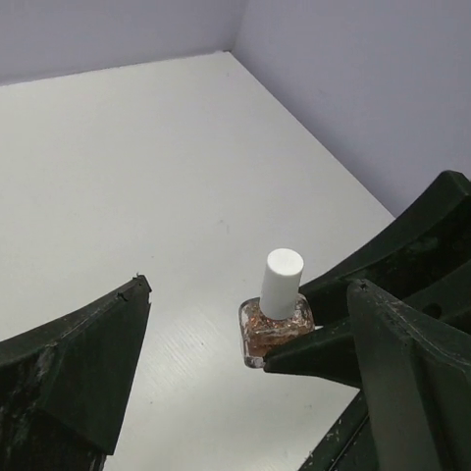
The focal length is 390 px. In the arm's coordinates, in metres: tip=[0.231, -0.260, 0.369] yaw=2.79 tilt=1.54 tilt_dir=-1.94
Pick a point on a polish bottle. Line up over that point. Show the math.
Polish bottle: at (275, 318)
Going straight down, the gripper lands at: (135, 446)
Error right in the picture ≈ 0.021 m
Error up in the picture ≈ 0.003 m
Picture right, in the arm's axes = (cos(yaw), sin(yaw)) = (cos(2.79), sin(2.79)) = (-0.939, 0.344)
Picture up, in the arm's axes = (-sin(yaw), cos(yaw)) = (-0.344, -0.939)
Move = error right × picture right + error up × picture up = 0.021 × (-0.939, 0.344) + 0.003 × (-0.344, -0.939) = (-0.021, 0.004) m
Target = tip + move = (0.231, -0.260) + (-0.021, 0.004) = (0.210, -0.256) m
Length of the move = √((-0.021)² + 0.004²) = 0.021 m
Lined up before the move (within 0.02 m)? 0.021 ≥ 0.02, so no
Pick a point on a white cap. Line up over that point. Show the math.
White cap: at (286, 264)
Going straight down, the gripper lands at: (135, 446)
Error right in the picture ≈ 0.013 m
Error up in the picture ≈ 0.011 m
Picture right, in the arm's axes = (cos(yaw), sin(yaw)) = (cos(2.79), sin(2.79)) = (-0.939, 0.344)
Picture up, in the arm's axes = (-sin(yaw), cos(yaw)) = (-0.344, -0.939)
Move = error right × picture right + error up × picture up = 0.013 × (-0.939, 0.344) + 0.011 × (-0.344, -0.939) = (-0.016, -0.006) m
Target = tip + move = (0.231, -0.260) + (-0.016, -0.006) = (0.215, -0.266) m
Length of the move = √((-0.016)² + (-0.006)²) = 0.017 m
Lined up before the move (within 0.02 m)? 0.017 < 0.02, so yes
